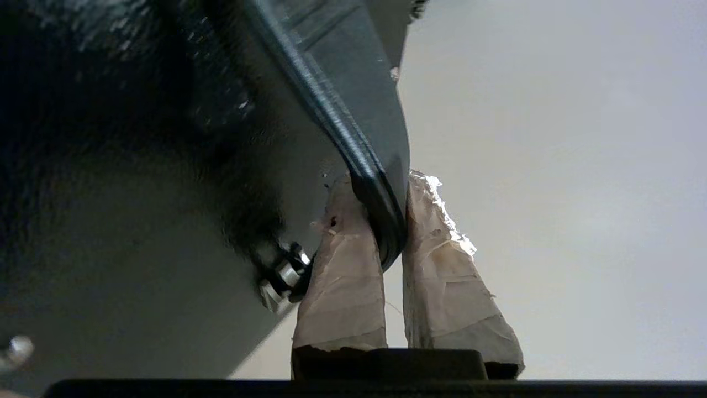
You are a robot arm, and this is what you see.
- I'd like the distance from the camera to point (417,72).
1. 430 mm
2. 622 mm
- 1. 430 mm
